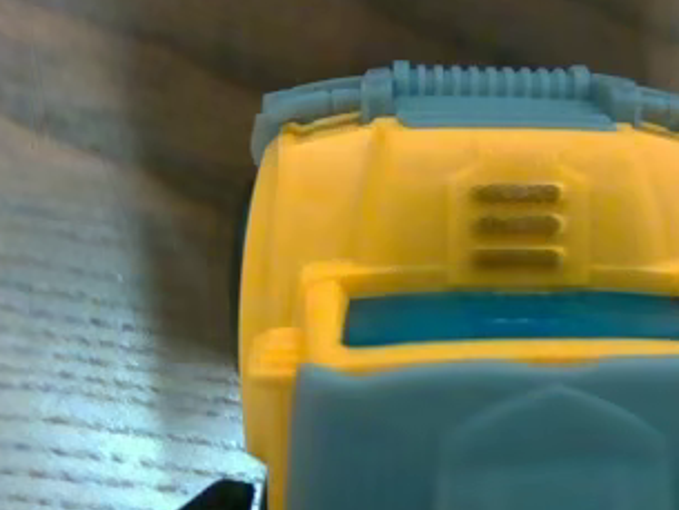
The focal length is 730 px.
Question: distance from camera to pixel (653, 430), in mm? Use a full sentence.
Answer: The z-distance from the camera to pixel (653, 430) is 59 mm.

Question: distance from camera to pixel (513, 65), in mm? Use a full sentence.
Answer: The z-distance from the camera to pixel (513, 65) is 111 mm.

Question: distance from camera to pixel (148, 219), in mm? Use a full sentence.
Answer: The z-distance from the camera to pixel (148, 219) is 115 mm.

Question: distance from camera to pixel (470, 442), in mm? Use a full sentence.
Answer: The z-distance from the camera to pixel (470, 442) is 59 mm.

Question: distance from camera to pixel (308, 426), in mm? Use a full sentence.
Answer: The z-distance from the camera to pixel (308, 426) is 62 mm.

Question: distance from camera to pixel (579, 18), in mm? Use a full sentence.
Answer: The z-distance from the camera to pixel (579, 18) is 110 mm.

